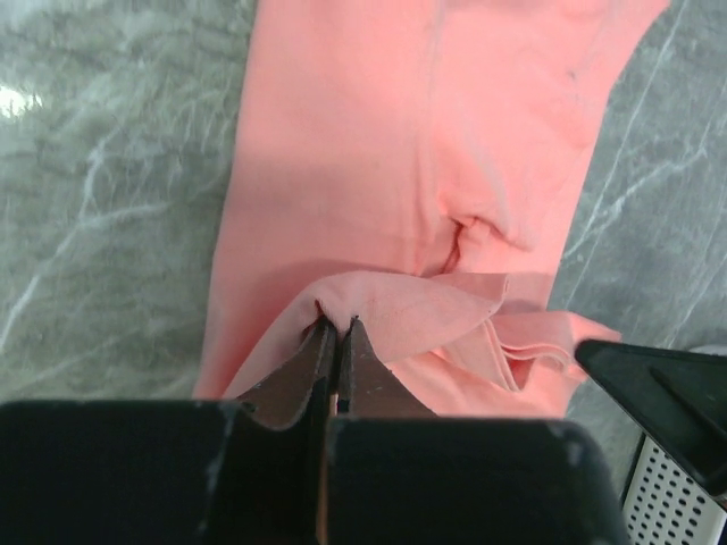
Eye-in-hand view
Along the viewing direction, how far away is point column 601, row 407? ~15.8 inches.
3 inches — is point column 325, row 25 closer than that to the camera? No.
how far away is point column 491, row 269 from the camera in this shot ~10.1 inches.
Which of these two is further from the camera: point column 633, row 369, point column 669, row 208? Point column 669, row 208.
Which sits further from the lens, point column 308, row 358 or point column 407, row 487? Point column 308, row 358.
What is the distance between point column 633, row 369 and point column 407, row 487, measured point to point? ~9.6 inches.
